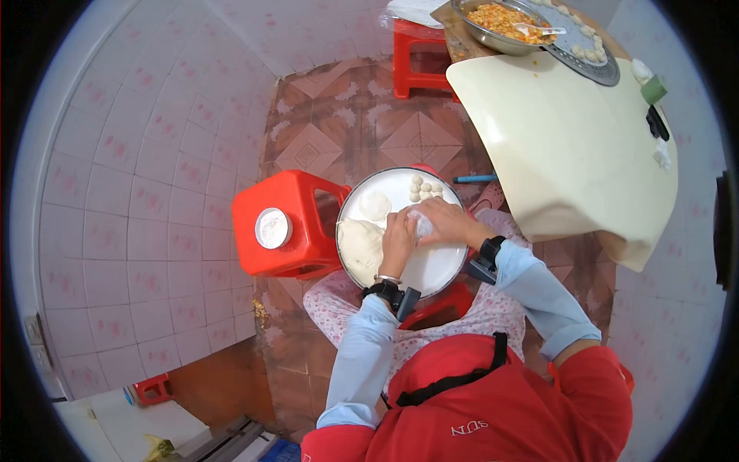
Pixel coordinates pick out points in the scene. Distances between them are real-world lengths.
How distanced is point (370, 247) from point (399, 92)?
0.960 meters

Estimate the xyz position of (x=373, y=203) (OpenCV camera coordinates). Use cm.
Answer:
(0.4, -7.2, 60.5)

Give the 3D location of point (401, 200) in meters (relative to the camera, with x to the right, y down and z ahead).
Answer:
(0.073, -0.078, 0.596)

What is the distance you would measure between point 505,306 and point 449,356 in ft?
0.669

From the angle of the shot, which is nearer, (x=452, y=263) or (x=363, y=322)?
(x=363, y=322)

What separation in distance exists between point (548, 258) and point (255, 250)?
50.11 inches

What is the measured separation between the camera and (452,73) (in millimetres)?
363

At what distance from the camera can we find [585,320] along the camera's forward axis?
0.703ft

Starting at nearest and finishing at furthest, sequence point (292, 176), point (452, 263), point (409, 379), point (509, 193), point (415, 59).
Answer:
point (509, 193) → point (409, 379) → point (452, 263) → point (292, 176) → point (415, 59)

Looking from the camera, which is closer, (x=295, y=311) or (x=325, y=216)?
(x=325, y=216)

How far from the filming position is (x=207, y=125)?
807 mm

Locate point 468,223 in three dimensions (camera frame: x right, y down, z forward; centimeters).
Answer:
(18.6, -1.5, 43.6)

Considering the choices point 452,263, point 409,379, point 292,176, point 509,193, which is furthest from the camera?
point 292,176

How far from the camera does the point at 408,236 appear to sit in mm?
474

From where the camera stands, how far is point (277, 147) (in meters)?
1.252

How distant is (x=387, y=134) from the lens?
1138 millimetres

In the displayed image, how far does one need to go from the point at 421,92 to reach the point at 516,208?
3.392 ft

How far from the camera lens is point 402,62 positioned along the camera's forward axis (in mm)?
934

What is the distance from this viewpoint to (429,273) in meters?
0.564

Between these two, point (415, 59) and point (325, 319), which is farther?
point (415, 59)

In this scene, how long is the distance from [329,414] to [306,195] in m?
0.598

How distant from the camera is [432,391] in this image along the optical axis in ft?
1.092

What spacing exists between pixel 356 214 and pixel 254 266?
371 millimetres
